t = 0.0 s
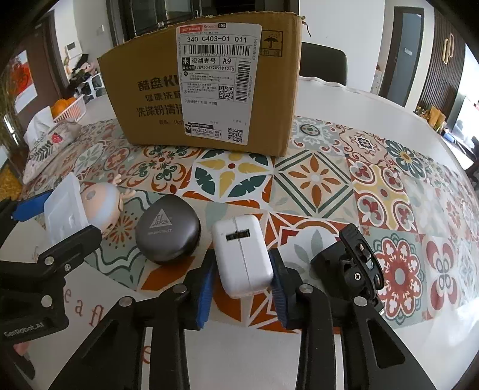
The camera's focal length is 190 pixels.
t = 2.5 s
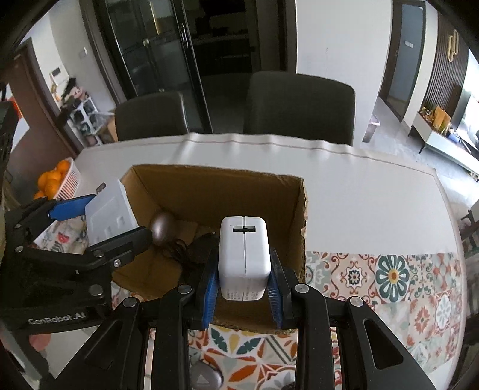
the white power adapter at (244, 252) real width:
2.7 centimeters
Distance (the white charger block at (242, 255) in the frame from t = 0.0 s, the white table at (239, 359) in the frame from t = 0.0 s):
7.8 centimeters
